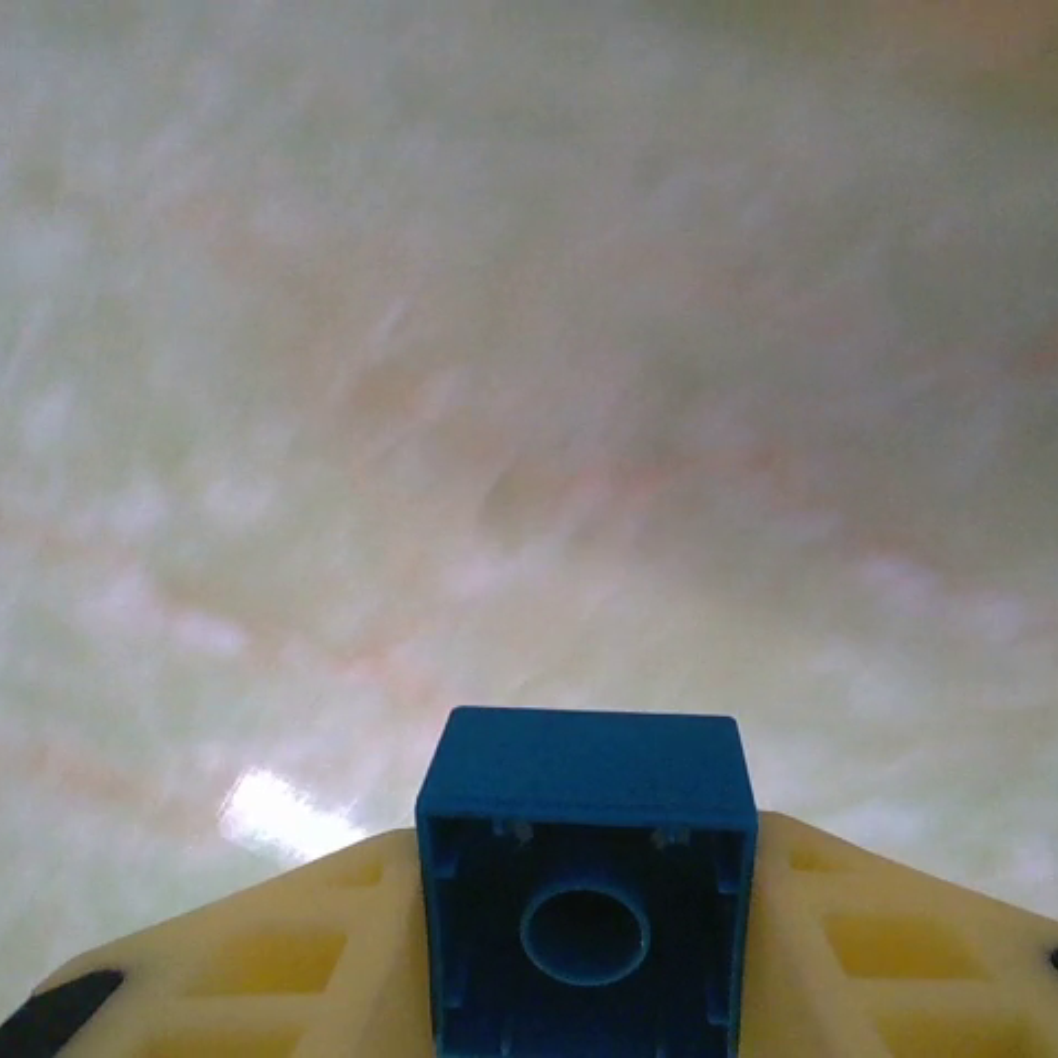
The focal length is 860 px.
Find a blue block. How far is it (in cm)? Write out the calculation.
Position in the image: (587, 838)
Opposite edges: (424, 882), (750, 882)
Apparent size = 750 - 424 = 326 px
True size ≈ 3.0 cm
Depth = focal length · true size / apparent size = 860 · 3.0 / 326 = 7.9 cm
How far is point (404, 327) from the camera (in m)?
0.19
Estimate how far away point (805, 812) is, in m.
0.19
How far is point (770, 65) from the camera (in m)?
0.18
